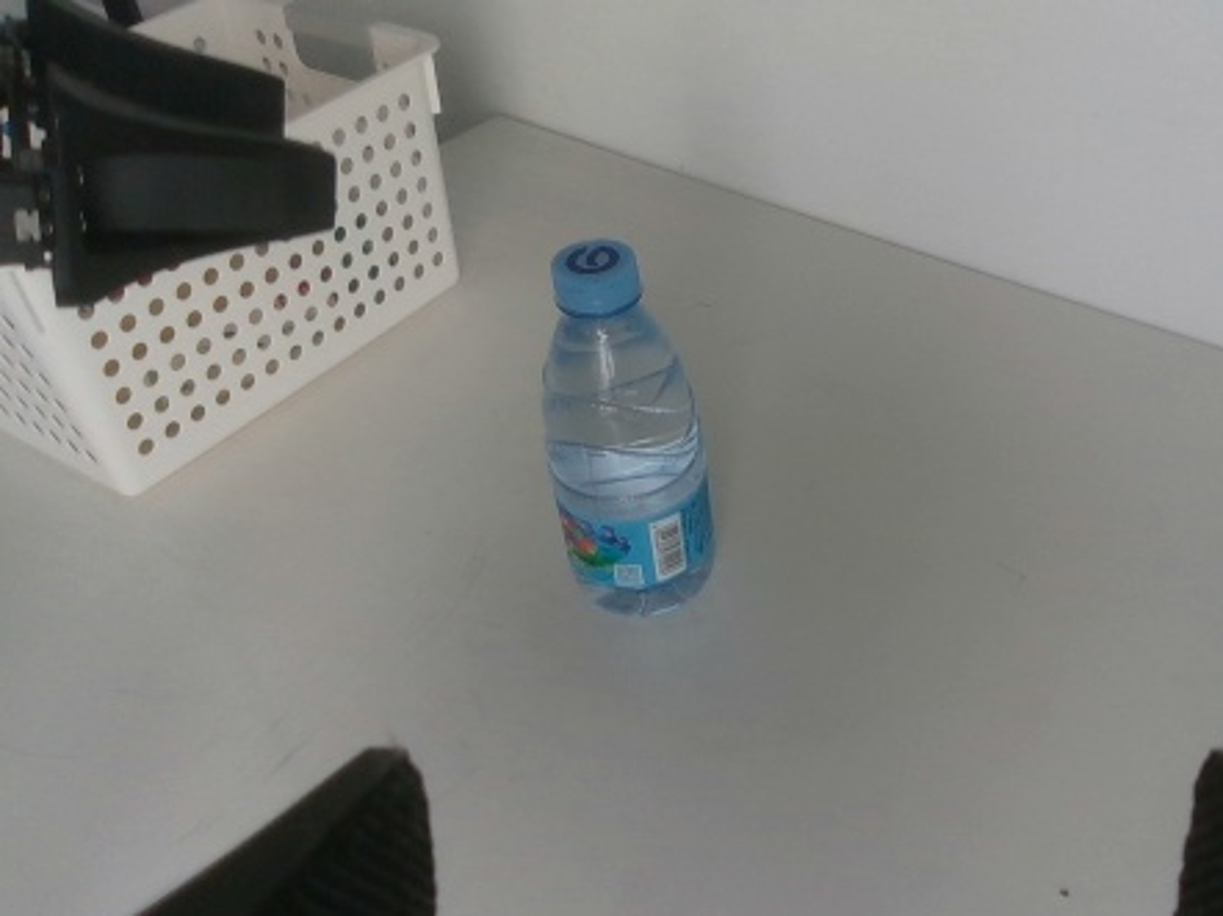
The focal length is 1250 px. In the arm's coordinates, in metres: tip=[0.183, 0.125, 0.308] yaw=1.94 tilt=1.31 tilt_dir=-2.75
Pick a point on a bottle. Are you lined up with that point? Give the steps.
Bottle: pixel (629, 444)
Going straight down, the gripper lands: below the image
Offset right in the image ≈ -0.062 m
Offset up in the image ≈ 0.323 m
Image right, in the arm's axes = (cos(yaw), sin(yaw)) = (cos(1.94), sin(1.94)) = (-0.361, 0.933)
Image up, in the arm's axes = (-sin(yaw), cos(yaw)) = (-0.933, -0.361)
Move = offset right × image right + offset up × image up = -0.062 × (-0.361, 0.933) + 0.323 × (-0.933, -0.361) = (-0.279, -0.174) m
Target = tip + move = (0.183, 0.125) + (-0.279, -0.174) = (-0.096, -0.049) m
Distance to move = √((-0.279)² + (-0.174)²) = 0.329 m
Lined up (within 0.02 m)? 0.329 ≥ 0.02, so no
